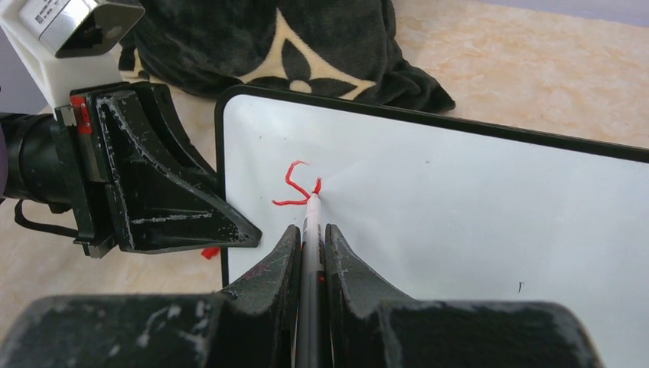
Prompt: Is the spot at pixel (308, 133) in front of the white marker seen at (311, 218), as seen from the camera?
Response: no

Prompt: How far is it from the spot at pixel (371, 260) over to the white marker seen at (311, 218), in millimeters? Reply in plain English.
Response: The straight-line distance between the spot at pixel (371, 260) and the white marker seen at (311, 218) is 63 mm.

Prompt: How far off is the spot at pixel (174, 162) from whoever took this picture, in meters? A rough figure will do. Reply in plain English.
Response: Relative to the camera, the spot at pixel (174, 162) sits at a depth of 0.21 m.

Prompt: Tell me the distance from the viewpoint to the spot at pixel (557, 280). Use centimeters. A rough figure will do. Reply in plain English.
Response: The range from the camera to the spot at pixel (557, 280) is 17 cm.

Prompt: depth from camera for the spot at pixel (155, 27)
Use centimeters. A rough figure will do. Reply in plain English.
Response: Measured from the camera, the spot at pixel (155, 27) is 38 cm away.

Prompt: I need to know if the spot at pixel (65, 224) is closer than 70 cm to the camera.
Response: yes

